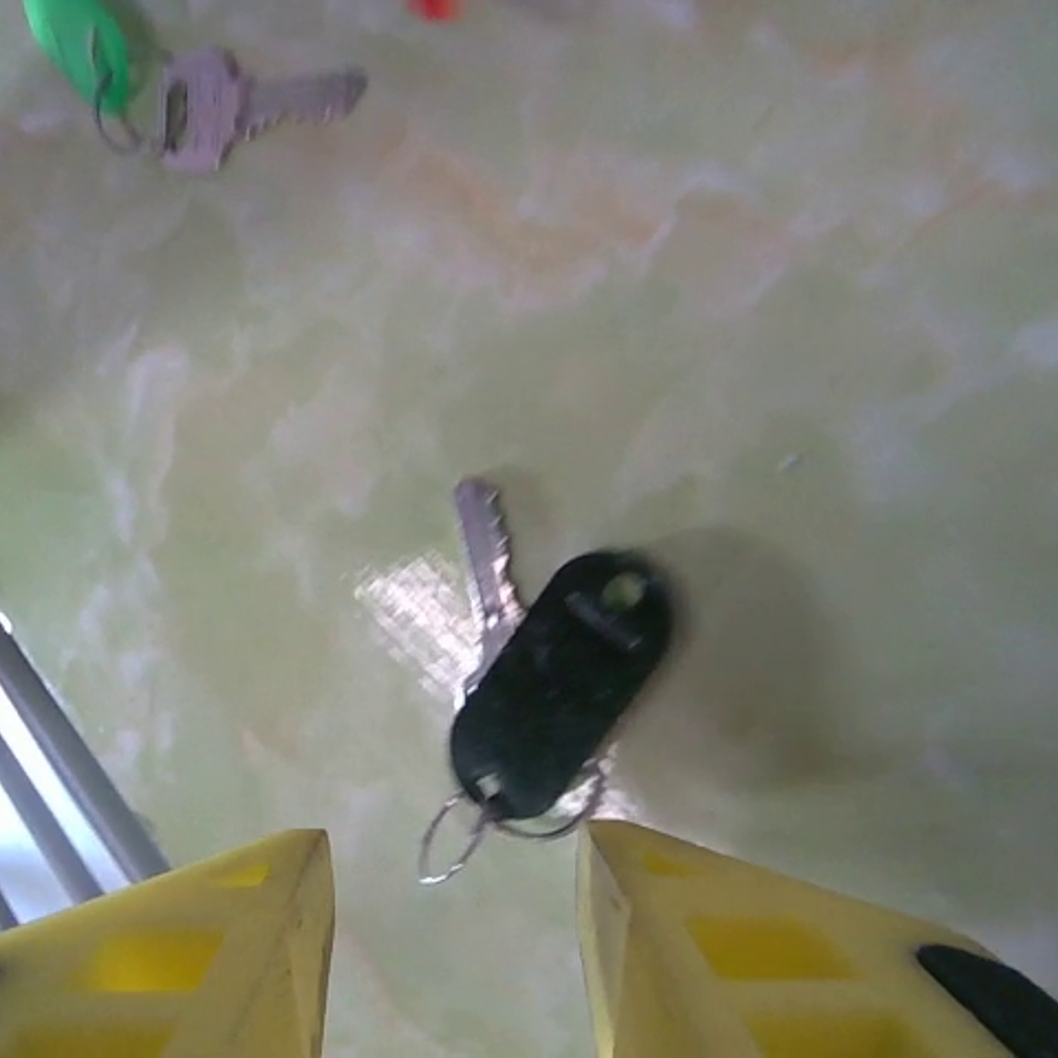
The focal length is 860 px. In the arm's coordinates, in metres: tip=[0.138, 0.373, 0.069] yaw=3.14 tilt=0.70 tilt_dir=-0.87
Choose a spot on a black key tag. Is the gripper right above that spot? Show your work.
Black key tag: pixel (532, 728)
Where the gripper would land: (614, 770)
Offset right in the picture ≈ -0.011 m
Offset up in the picture ≈ 0.008 m
Picture right, in the arm's axes = (cos(yaw), sin(yaw)) = (cos(3.14), sin(3.14)) = (-1.000, 0.002)
Picture up, in the arm's axes = (-sin(yaw), cos(yaw)) = (-0.002, -1.000)
Move = offset right × picture right + offset up × picture up = -0.011 × (-1.000, 0.002) + 0.008 × (-0.002, -1.000) = (0.011, -0.008) m
Target = tip + move = (0.138, 0.373) + (0.011, -0.008) = (0.149, 0.365) m
Distance to move = √(0.011² + (-0.008)²) = 0.014 m
Lined up (within 0.02 m)? 0.014 < 0.02, so yes
